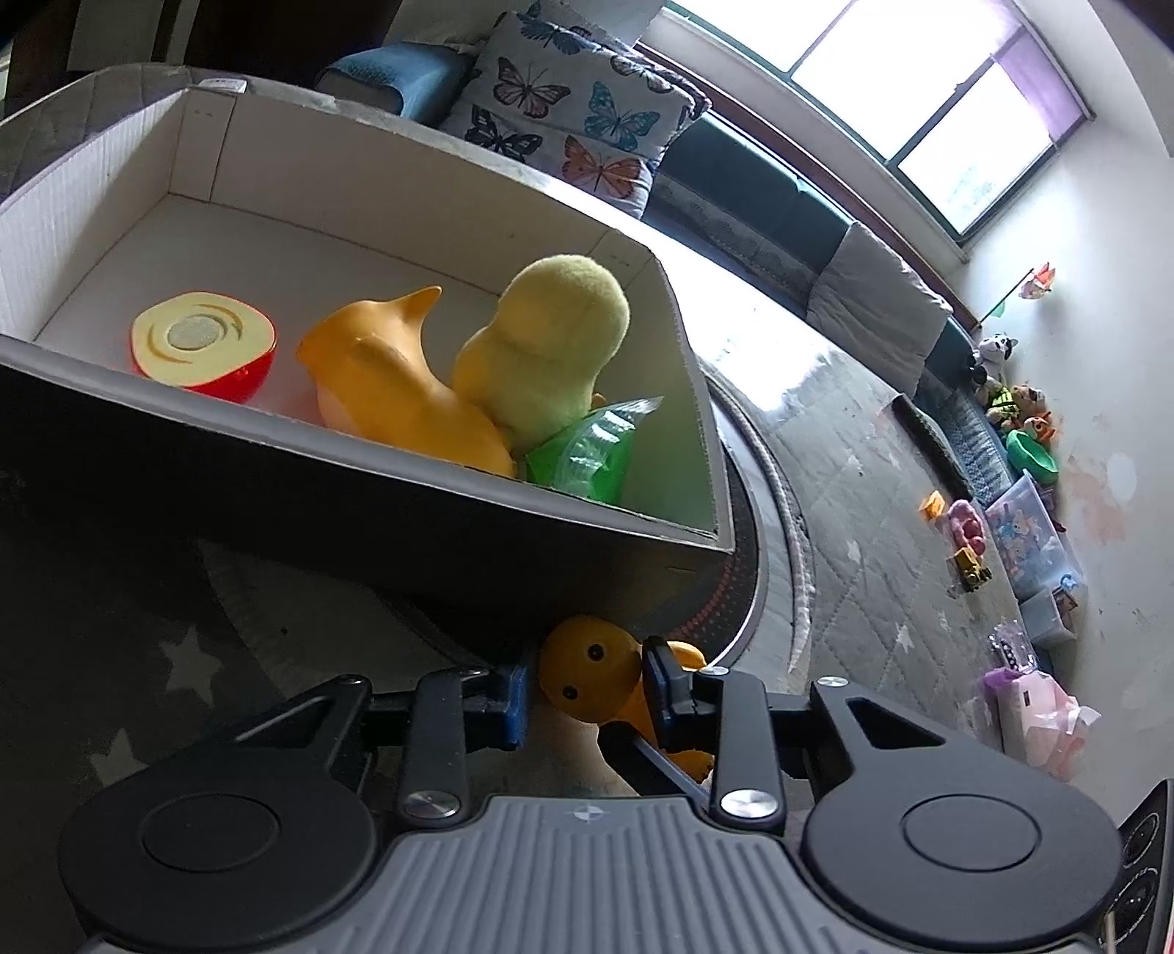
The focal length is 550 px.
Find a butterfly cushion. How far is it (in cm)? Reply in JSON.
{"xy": [573, 118], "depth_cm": 115.2}
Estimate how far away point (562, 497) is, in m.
0.135
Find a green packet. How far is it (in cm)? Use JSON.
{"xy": [587, 454], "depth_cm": 16.0}
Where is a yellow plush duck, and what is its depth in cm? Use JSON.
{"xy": [543, 353], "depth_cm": 17.5}
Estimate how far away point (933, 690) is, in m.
0.304
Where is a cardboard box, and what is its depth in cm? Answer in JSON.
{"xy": [381, 514], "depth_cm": 12.6}
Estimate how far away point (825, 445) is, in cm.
39.4
